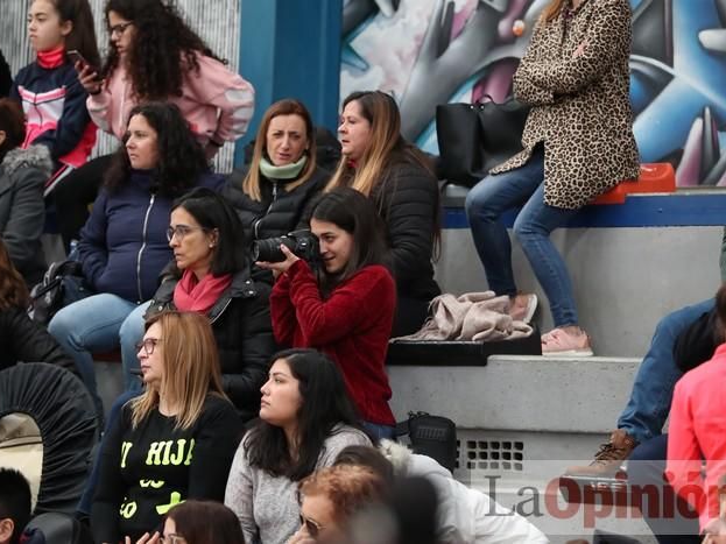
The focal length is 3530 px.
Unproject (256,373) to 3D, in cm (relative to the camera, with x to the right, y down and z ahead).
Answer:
(-43, 42, 1444)

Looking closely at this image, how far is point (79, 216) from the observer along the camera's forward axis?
18.4 metres

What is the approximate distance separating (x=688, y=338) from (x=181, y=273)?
3232 millimetres

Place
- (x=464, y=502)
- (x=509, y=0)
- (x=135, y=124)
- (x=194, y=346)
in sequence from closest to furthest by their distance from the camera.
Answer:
(x=464, y=502)
(x=194, y=346)
(x=135, y=124)
(x=509, y=0)

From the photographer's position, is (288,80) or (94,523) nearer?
(94,523)

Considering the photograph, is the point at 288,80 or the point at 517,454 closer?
the point at 517,454

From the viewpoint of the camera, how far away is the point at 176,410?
44.0 ft

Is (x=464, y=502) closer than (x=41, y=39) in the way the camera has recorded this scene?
Yes

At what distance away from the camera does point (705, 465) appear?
450 inches

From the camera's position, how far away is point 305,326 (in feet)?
45.1

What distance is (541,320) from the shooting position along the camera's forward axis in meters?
16.6

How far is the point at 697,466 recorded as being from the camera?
11.5m

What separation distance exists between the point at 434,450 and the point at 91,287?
3.20 m

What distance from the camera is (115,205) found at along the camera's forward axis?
54.7 feet

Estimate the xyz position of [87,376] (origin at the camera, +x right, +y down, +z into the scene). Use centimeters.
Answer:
(-127, 48, 1628)

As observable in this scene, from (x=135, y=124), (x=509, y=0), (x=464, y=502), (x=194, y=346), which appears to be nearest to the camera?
(x=464, y=502)

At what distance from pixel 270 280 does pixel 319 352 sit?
1961mm

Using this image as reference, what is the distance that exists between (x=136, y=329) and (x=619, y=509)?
127 inches

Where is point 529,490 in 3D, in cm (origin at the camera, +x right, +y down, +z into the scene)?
(65, 85, 1374)

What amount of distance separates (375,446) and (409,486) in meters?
7.19

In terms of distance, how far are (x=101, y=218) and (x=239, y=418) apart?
3415 mm

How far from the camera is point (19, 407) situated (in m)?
15.1

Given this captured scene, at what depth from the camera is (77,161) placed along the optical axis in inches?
756
